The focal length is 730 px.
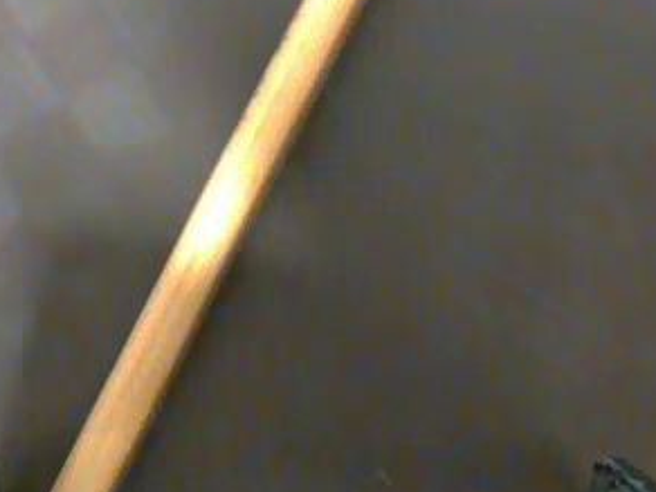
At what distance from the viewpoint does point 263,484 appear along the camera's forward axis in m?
0.103

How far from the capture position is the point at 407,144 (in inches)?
4.40

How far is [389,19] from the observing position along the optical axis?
0.115 meters

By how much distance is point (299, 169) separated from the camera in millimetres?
111

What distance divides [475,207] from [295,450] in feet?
0.145

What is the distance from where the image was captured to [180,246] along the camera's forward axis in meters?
0.105

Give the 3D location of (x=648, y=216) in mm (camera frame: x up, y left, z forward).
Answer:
(4, -47, 110)

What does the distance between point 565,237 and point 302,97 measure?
4.4 cm

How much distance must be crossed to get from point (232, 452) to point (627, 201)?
2.72 inches

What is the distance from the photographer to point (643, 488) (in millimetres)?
84

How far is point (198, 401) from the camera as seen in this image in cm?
10.5

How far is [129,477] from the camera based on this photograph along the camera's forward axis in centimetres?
10.3

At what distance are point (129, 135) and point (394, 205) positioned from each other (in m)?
0.042

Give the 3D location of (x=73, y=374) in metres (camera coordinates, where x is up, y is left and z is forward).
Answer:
(-0.019, 0.037, 0.105)

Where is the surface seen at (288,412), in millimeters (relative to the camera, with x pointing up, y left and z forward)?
(-24, 6, 105)

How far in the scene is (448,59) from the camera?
0.374 ft

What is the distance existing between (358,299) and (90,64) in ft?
0.183
